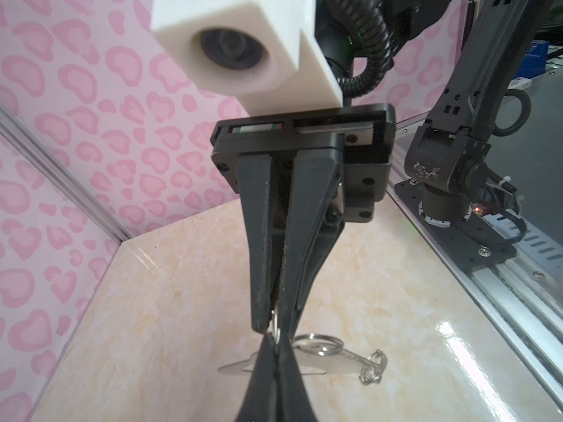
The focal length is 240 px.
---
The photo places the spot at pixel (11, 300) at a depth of 429 millimetres.
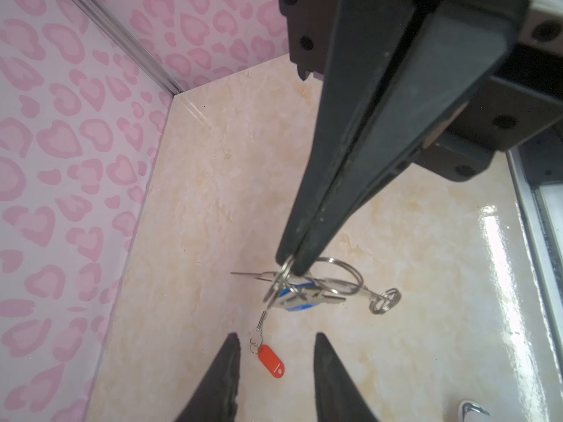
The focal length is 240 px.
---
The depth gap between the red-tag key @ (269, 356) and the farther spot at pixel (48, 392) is 79 millimetres.
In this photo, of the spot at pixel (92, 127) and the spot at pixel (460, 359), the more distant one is the spot at pixel (92, 127).
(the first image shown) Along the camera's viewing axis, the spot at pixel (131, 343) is 424 millimetres out.
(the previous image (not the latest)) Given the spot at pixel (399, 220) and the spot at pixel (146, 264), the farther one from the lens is the spot at pixel (146, 264).
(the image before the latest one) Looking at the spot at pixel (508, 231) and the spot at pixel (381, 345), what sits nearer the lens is the spot at pixel (381, 345).
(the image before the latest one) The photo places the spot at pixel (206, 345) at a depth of 379 millimetres.
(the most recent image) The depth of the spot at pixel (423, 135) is 63 millimetres.
